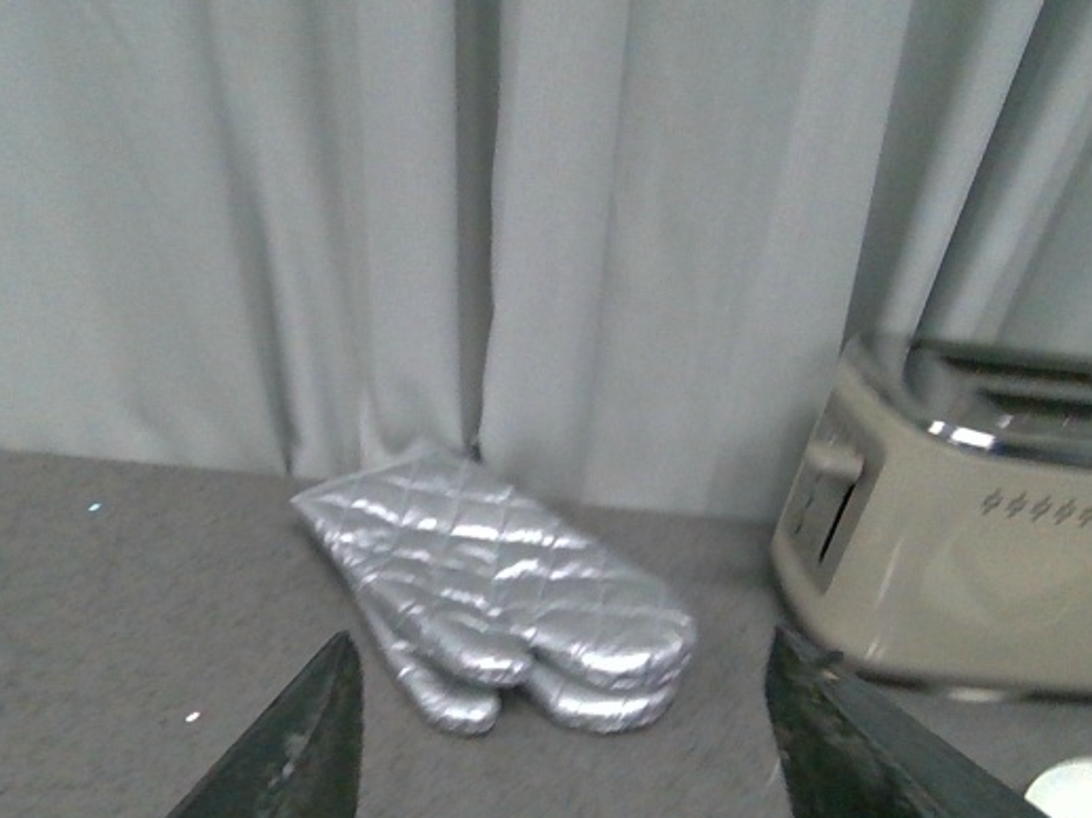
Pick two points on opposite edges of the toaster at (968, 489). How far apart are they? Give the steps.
Actual size: about 21.5 cm
Edge pixels: (952, 684), (981, 346)
Size in the image = sqrt((981 - 952)^2 + (684 - 346)^2) = 339 px
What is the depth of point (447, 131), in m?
0.541
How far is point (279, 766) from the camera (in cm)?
7.4
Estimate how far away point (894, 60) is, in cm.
51.5
